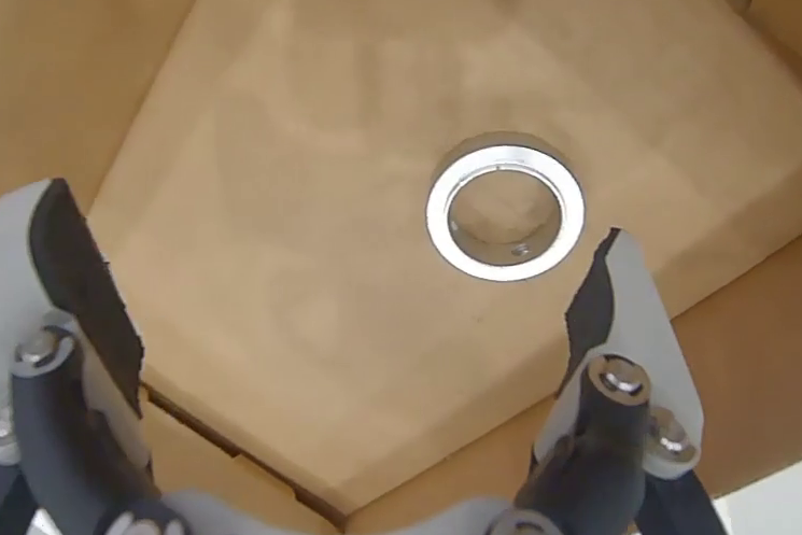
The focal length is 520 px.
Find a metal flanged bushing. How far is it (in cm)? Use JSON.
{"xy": [517, 259], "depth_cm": 17.5}
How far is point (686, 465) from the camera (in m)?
0.07
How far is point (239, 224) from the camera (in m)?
0.21
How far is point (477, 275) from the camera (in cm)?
17.7
